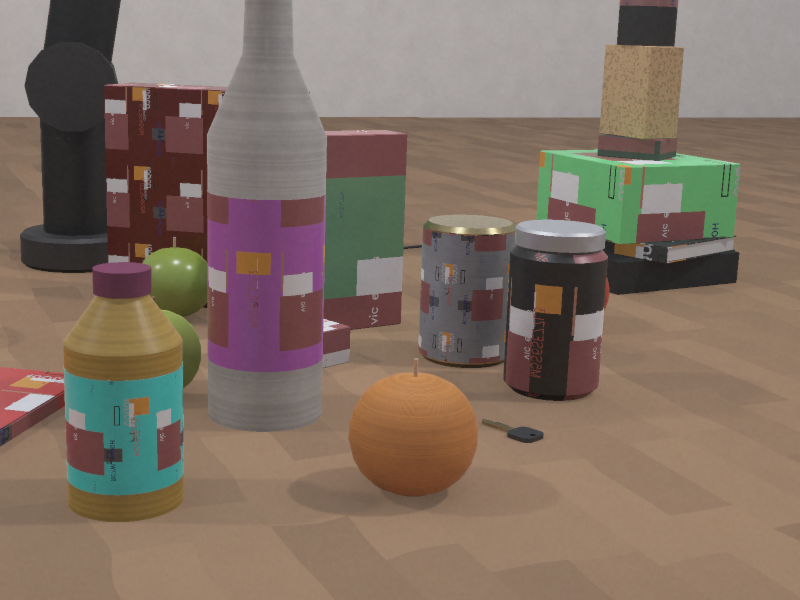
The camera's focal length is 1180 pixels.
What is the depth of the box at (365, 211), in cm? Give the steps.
Actual size ≈ 17.0 cm
Edge pixels: (364, 327), (366, 130)
Size in the image = √((366 - 364)² + (327 - 130)²) = 197 px
Distance from the camera = focal length × actual size / size in the image = 1180 × 17.0 / 197 = 101.8 cm
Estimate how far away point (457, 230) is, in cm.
89.3
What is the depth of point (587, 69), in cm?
369.2
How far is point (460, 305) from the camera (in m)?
0.903
